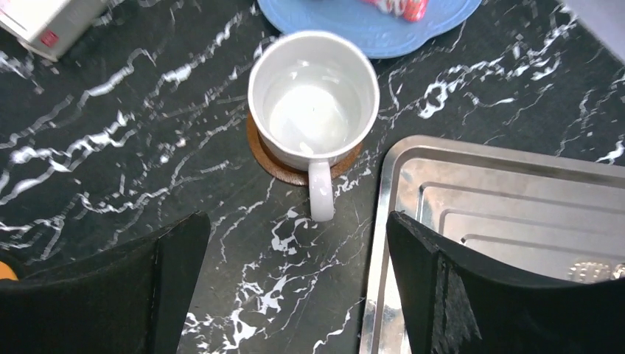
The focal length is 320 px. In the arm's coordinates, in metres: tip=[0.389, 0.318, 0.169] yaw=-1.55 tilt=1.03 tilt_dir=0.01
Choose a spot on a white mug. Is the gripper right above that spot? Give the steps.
White mug: at (313, 90)
Where the gripper would land: (300, 225)
Gap right in the image ≈ 0.011 m
Gap up in the image ≈ 0.091 m
Image right, in the arm's axes = (cos(yaw), sin(yaw)) = (cos(-1.55), sin(-1.55)) = (0.021, -1.000)
Image up, in the arm's axes = (-sin(yaw), cos(yaw)) = (1.000, 0.021)
Move = gap right × image right + gap up × image up = 0.011 × (0.021, -1.000) + 0.091 × (1.000, 0.021) = (0.091, -0.009) m
Target = tip + move = (0.389, 0.318) + (0.091, -0.009) = (0.480, 0.309) m
Length of the move = √(0.091² + (-0.009)²) = 0.091 m
Lined up (within 0.02 m)? 0.091 ≥ 0.02, so no
